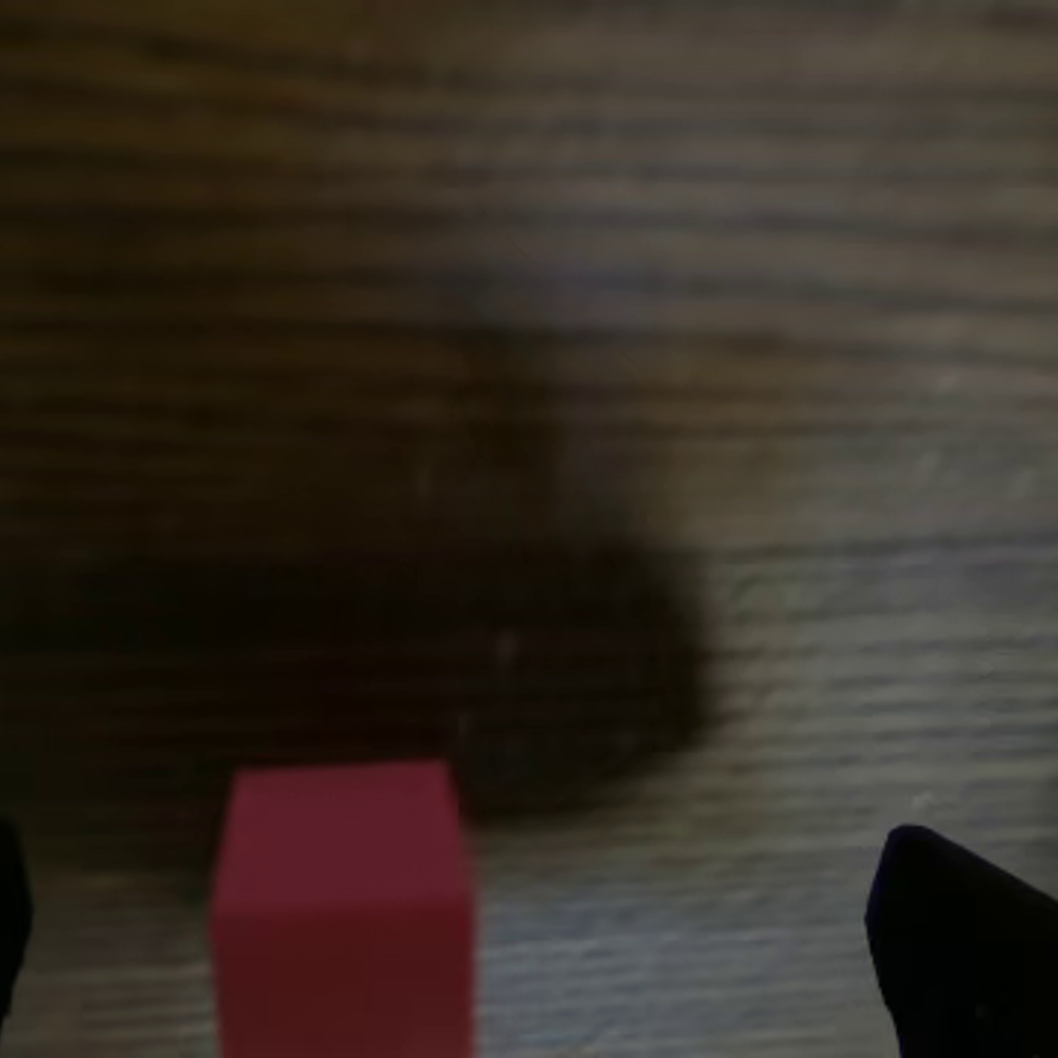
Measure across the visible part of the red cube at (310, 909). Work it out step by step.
True span ≈ 2.4 cm
Endpoints: (213, 909), (474, 909)
Span in pixels = 474 - 213 = 261 px
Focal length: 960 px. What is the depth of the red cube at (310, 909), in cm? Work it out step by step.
Distance from the camera = focal length × true span / span in pixels = 960 × 2.4 / 261 = 8.8 cm
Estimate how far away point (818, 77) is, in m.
0.10
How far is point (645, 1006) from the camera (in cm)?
12.7
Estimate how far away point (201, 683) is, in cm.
11.1
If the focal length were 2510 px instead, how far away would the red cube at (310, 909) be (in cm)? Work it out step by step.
Distance from the camera = focal length × true span / span in pixels = 2510 × 2.4 / 261 = 23.1 cm
